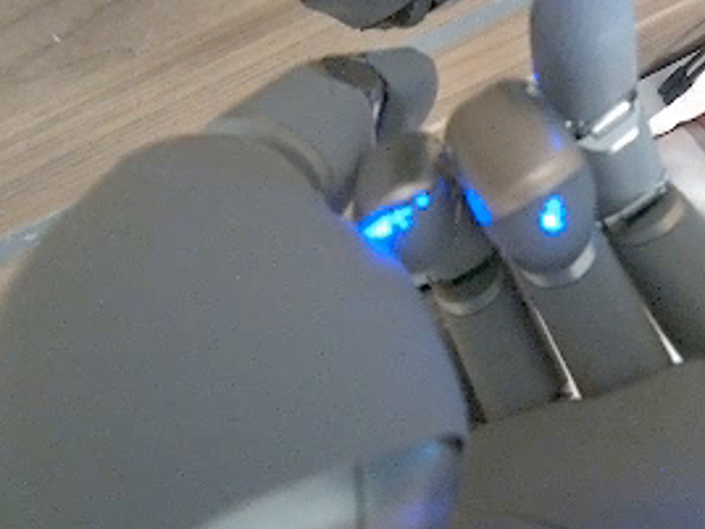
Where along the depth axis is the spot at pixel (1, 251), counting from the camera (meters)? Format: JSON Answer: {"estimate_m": 0.291}
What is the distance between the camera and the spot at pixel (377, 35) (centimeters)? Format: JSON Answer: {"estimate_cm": 25.6}
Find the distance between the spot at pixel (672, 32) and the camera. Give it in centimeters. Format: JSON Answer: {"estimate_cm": 40.3}
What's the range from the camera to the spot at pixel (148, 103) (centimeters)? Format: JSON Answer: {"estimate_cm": 23.7}
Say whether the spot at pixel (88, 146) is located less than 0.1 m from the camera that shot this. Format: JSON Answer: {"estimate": false}
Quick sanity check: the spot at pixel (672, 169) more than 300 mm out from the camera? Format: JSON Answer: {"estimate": true}
